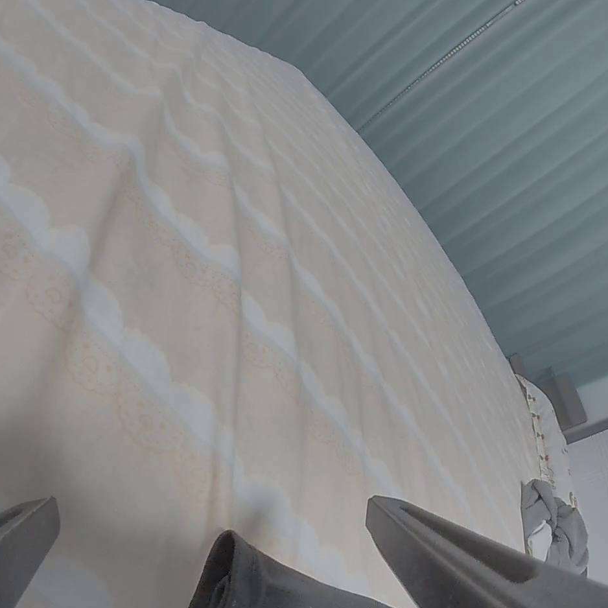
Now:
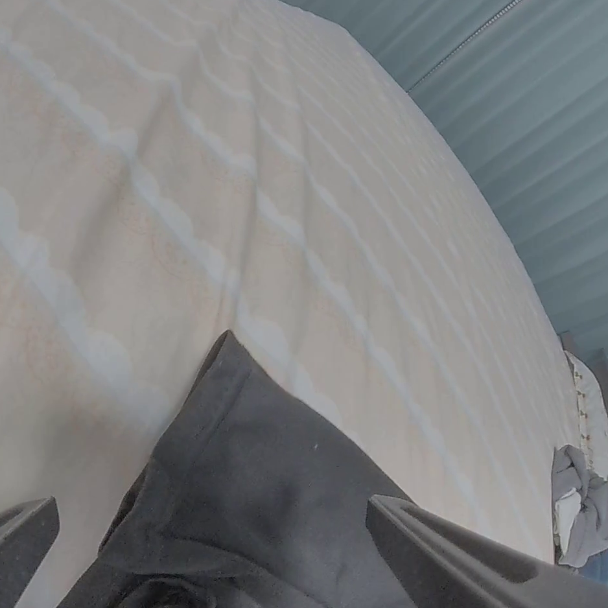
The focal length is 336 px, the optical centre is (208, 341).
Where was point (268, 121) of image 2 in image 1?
[243, 191]
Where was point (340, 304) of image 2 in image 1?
[336, 424]
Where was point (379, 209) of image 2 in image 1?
[358, 283]
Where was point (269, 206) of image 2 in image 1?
[255, 313]
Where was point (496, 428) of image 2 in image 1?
[475, 492]
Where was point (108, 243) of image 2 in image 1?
[58, 422]
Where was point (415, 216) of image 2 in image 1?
[388, 281]
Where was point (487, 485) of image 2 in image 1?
hidden
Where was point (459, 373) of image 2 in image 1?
[442, 450]
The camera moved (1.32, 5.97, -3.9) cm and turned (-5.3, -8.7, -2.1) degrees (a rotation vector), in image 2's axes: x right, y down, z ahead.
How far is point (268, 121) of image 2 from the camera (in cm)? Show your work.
Same point in image 1: (243, 191)
Lens distortion: too large to triangulate
Estimated depth: about 26.0 cm
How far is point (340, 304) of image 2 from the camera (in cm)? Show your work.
Same point in image 1: (336, 424)
Lens distortion: too large to triangulate
Estimated depth: about 21.8 cm
